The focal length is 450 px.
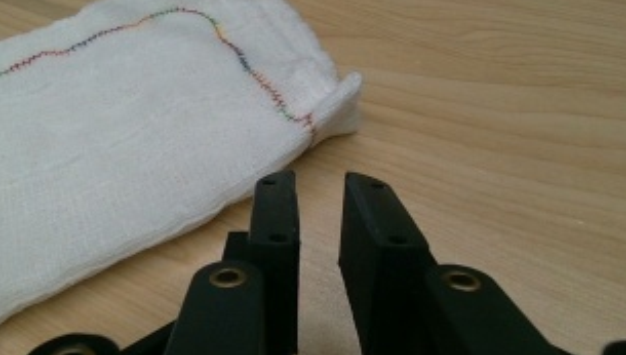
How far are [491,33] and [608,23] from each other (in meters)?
0.055

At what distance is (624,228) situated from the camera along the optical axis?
146mm

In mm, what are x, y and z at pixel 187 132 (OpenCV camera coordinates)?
(-45, -16, 159)

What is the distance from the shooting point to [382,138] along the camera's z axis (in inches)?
6.69

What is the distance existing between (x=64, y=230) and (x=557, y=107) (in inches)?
7.25

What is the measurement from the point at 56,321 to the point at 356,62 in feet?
0.496

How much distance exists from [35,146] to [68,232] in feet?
0.138

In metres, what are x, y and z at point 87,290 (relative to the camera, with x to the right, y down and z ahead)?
(-0.069, 0.034, 0.130)

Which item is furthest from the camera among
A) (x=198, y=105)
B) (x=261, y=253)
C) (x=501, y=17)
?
(x=501, y=17)

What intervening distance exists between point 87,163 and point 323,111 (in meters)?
0.084

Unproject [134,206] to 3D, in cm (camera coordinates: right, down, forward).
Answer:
(-5.8, 0.9, 14.1)

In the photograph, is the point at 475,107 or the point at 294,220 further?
the point at 475,107

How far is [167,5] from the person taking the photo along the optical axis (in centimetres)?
21.1

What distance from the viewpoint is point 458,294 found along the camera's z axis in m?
0.068

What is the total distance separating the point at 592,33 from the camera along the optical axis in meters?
0.212

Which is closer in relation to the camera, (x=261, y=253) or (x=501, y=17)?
(x=261, y=253)

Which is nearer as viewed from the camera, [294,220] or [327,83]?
[294,220]

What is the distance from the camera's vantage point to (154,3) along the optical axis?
21.2 centimetres

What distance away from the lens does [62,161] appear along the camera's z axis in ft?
0.494

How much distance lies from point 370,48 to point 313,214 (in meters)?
0.094

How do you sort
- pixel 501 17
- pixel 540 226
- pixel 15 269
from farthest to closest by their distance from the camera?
pixel 501 17, pixel 540 226, pixel 15 269

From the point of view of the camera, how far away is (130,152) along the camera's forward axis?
15.4 centimetres

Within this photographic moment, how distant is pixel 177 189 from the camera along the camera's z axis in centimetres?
14.5
